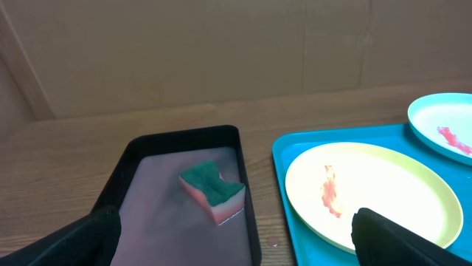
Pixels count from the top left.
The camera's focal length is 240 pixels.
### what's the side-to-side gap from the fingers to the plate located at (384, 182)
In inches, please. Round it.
8 in right or so.

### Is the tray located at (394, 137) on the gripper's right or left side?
From what I can see, right.

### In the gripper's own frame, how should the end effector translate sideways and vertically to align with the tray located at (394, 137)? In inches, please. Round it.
Shift 10 in right and 4 in down.

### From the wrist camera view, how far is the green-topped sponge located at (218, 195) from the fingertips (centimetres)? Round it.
Estimated at 20 cm.

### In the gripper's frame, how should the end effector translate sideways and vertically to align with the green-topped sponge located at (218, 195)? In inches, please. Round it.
Go 1 in left and 5 in down.

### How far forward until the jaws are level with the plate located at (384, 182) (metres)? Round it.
It's 0.18 m.

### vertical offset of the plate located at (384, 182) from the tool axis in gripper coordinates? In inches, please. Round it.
It's 5 in down in the gripper's frame.

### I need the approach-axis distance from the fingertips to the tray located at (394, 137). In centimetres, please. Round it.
29 cm from the fingertips.

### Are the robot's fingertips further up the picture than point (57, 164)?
No.

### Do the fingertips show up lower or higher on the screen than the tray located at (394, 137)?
In the photo, the fingertips appear lower than the tray located at (394, 137).

